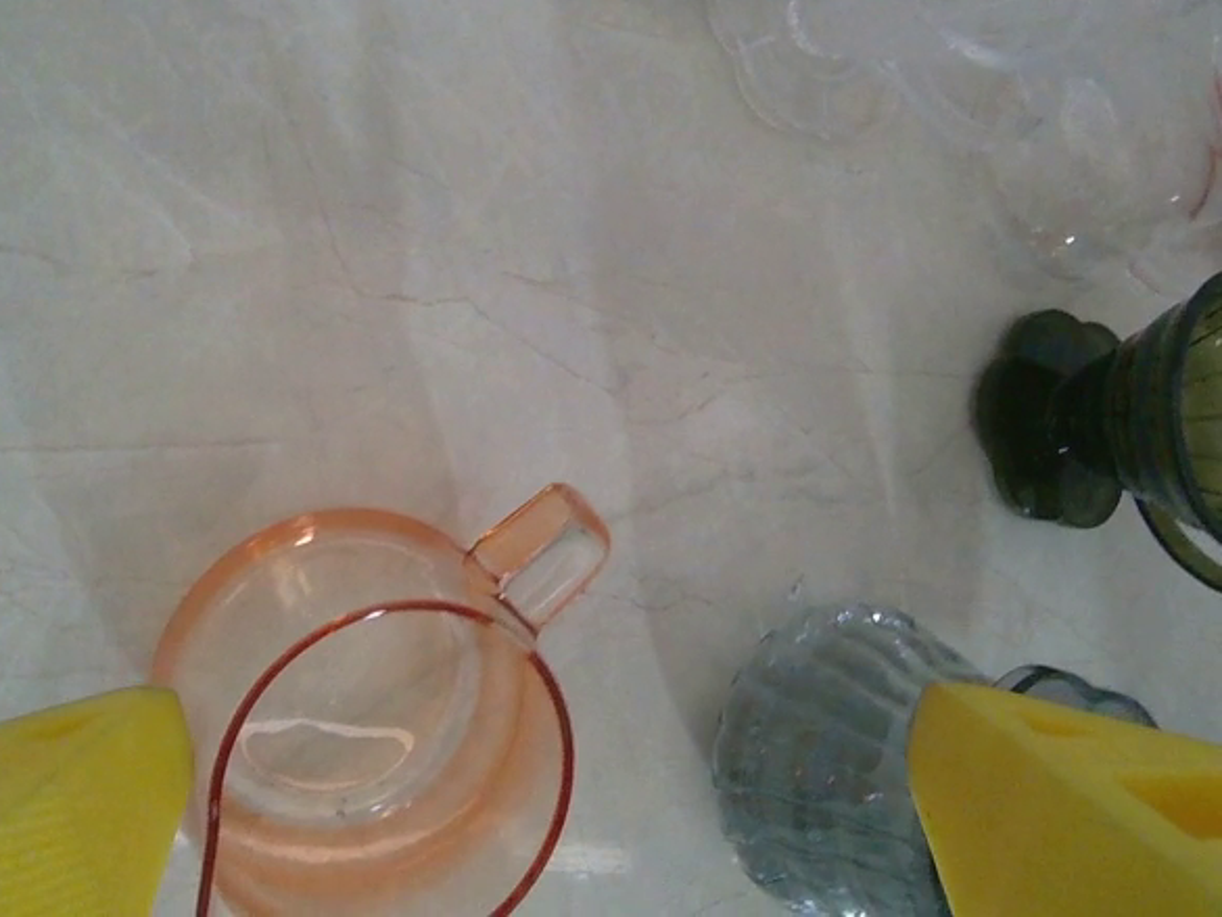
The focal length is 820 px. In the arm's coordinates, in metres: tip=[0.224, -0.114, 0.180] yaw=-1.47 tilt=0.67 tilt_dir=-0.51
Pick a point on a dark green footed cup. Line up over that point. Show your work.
Dark green footed cup: at (1108, 416)
Going straight down, the gripper lands at: (316, 578)
Error right in the picture: about 0.279 m
Error up in the picture: about 0.051 m
Picture right, in the arm's axes = (cos(yaw), sin(yaw)) = (cos(-1.47), sin(-1.47)) = (0.101, -0.995)
Picture up, in the arm's axes = (-sin(yaw), cos(yaw)) = (0.995, 0.101)
Move = error right * picture right + error up * picture up = 0.279 * (0.101, -0.995) + 0.051 * (0.995, 0.101) = (0.079, -0.272) m
Goal = tip + move = (0.224, -0.114) + (0.079, -0.272) = (0.303, -0.386) m
Length of the move = sqrt(0.079^2 + (-0.272)^2) = 0.283 m
Lined up before the move (within 0.02 m)? 0.283 >= 0.02, so no
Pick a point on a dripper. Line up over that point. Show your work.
Dripper: at (826, 761)
Going straight down, the gripper lands at: (316, 578)
Error right in the picture: about 0.140 m
Error up in the picture: about -0.055 m
Picture right, in the arm's axes = (cos(yaw), sin(yaw)) = (cos(-1.47), sin(-1.47)) = (0.101, -0.995)
Picture up, in the arm's axes = (-sin(yaw), cos(yaw)) = (0.995, 0.101)
Move = error right * picture right + error up * picture up = 0.140 * (0.101, -0.995) + (-0.055) * (0.995, 0.101) = (-0.041, -0.145) m
Goal = tip + move = (0.224, -0.114) + (-0.041, -0.145) = (0.183, -0.259) m
Length of the move = sqrt((-0.041)^2 + (-0.145)^2) = 0.151 m
Lined up before the move (within 0.02 m)? 0.151 >= 0.02, so no
